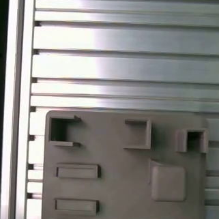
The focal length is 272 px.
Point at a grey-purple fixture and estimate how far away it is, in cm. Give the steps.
Pixel: (115, 180)
Edge pixels: (42, 186), (204, 192)
Size in the image = sqrt((204 - 42)**2 + (192 - 186)**2) = 162 px
True size ~ 21.9 cm
Depth = focal length * true size / size in the image = 272 * 21.9 / 162 = 36.8 cm
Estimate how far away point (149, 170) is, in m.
0.360
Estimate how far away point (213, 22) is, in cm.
37.4
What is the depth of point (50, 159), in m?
0.366
